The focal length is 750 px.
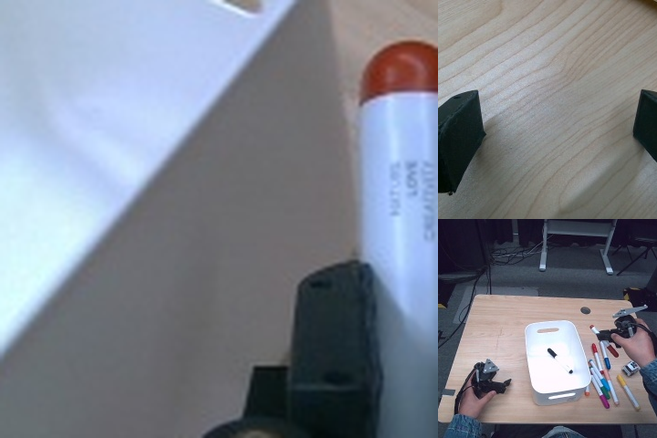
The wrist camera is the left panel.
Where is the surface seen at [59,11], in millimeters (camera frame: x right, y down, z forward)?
(-60, -80, 312)

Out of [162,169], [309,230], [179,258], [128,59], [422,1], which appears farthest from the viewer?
[422,1]

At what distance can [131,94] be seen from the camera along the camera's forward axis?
33.1 cm

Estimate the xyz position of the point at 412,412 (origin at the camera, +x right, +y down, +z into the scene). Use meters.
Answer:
(0.023, 0.023, 0.085)

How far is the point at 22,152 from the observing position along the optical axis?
345mm

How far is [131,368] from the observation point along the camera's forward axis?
0.176m

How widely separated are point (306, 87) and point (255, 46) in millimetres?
30

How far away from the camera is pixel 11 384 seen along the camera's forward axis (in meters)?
0.143

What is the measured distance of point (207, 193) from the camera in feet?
0.545

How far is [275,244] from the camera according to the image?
0.210 m

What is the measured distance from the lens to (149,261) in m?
0.160

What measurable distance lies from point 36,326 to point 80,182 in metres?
0.200

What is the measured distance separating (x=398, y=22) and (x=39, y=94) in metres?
0.164

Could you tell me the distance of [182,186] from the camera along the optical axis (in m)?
0.157

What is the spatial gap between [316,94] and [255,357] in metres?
0.092

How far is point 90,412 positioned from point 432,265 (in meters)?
0.106

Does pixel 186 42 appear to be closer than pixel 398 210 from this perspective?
No

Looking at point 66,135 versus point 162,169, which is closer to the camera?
point 162,169

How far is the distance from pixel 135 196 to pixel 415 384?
7.5 cm

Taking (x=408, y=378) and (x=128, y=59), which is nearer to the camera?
(x=408, y=378)

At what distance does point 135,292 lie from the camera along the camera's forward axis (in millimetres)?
162

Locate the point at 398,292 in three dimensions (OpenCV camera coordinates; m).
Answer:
(0.022, 0.009, 0.089)

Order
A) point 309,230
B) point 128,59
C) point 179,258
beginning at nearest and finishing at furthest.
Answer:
point 179,258, point 309,230, point 128,59
